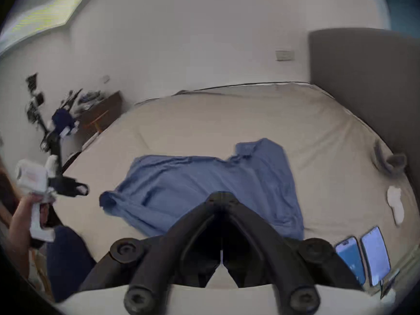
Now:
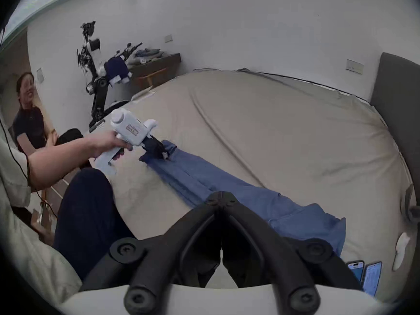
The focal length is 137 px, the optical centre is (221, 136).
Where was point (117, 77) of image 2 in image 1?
[66, 128]
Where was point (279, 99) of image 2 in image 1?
[217, 110]
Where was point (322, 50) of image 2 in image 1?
[250, 51]
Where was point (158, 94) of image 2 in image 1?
[106, 137]
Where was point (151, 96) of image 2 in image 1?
[100, 141]
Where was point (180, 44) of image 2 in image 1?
[118, 81]
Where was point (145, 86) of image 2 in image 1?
[93, 133]
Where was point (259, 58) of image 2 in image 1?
[193, 76]
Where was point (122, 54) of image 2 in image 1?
[66, 104]
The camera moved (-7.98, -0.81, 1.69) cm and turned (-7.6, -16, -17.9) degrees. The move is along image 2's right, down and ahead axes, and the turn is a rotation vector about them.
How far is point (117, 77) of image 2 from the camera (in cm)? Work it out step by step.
Match in image 1: (66, 128)
Lens distortion: too large to triangulate
Estimated depth ≈ 107.8 cm
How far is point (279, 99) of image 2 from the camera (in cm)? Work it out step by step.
Match in image 1: (217, 110)
Lens distortion: too large to triangulate
Estimated depth ≈ 75.9 cm
